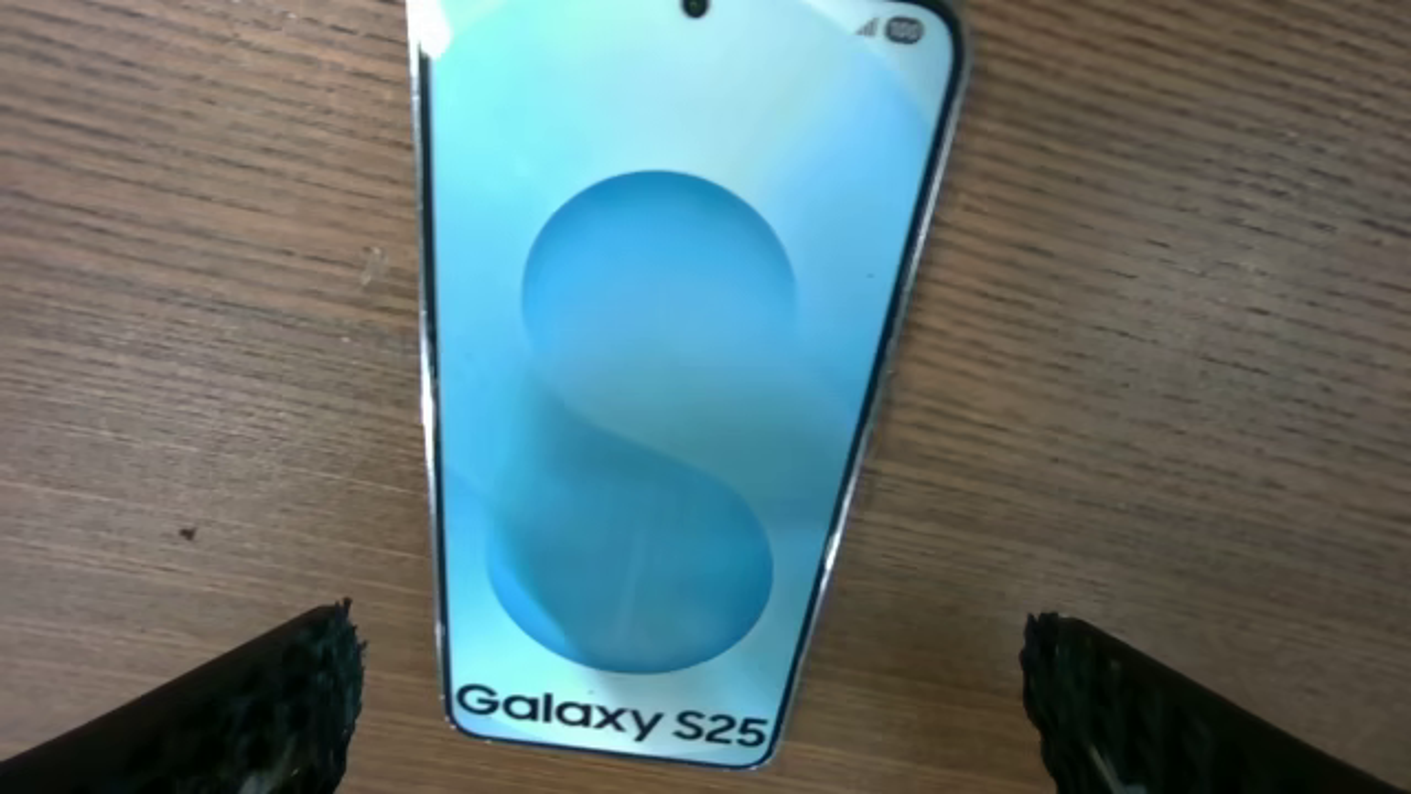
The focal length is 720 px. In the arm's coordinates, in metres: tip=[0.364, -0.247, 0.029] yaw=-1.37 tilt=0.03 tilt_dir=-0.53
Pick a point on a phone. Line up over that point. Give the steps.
Phone: pixel (684, 146)
Where the gripper would land: (698, 519)
Error right in the image ≈ -0.003 m
Error up in the image ≈ 0.061 m
Image right, in the arm's axes = (cos(yaw), sin(yaw)) = (cos(-1.37), sin(-1.37)) = (0.199, -0.980)
Image up, in the arm's axes = (-sin(yaw), cos(yaw)) = (0.980, 0.199)
Move = error right · image right + error up · image up = -0.003 · (0.199, -0.980) + 0.061 · (0.980, 0.199) = (0.059, 0.015) m
Target = tip + move = (0.364, -0.247) + (0.059, 0.015) = (0.423, -0.232) m
Length of the move = √(0.059² + 0.015²) = 0.061 m
Already lined up (within 0.02 m)? 0.061 ≥ 0.02, so no
